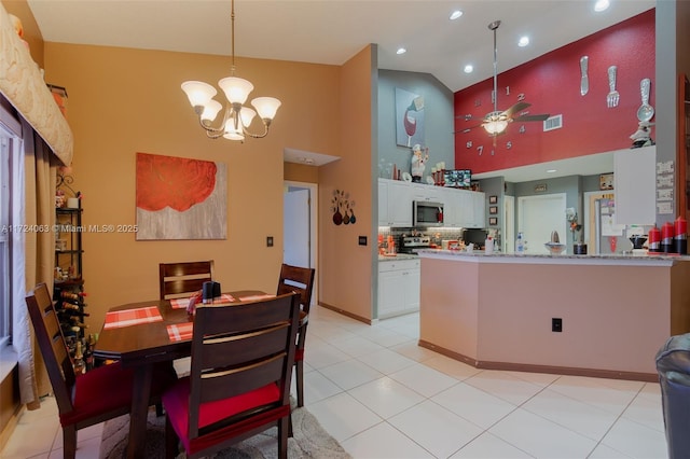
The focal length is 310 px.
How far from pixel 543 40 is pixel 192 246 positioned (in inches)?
237

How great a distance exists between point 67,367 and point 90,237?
77.4 inches

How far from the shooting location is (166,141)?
3490 millimetres

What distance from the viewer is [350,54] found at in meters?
4.48

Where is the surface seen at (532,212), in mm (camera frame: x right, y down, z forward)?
(4170, -373, 6898)

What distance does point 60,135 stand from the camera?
7.61 feet

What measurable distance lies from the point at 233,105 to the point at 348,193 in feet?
8.85

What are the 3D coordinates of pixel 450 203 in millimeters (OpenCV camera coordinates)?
(2012, -505, 5922)

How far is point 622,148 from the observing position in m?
4.41

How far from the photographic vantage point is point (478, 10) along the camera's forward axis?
398 cm

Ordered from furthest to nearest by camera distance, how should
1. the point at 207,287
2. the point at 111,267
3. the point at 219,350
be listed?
the point at 111,267, the point at 207,287, the point at 219,350

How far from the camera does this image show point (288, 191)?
570cm

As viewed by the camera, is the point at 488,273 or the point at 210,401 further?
the point at 488,273

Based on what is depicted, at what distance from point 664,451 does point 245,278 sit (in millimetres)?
3872

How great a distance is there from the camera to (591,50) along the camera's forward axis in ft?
15.8

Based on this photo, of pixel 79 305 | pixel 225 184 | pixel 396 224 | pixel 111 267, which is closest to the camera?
pixel 79 305

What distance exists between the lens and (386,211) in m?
4.76

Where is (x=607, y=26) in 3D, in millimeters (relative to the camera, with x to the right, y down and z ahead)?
(3904, -3022, 4602)

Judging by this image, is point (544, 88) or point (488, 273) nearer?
point (488, 273)

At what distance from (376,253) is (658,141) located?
10.5 ft

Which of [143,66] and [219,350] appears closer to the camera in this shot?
[219,350]

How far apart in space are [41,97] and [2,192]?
0.85m

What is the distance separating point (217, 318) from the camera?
1229mm
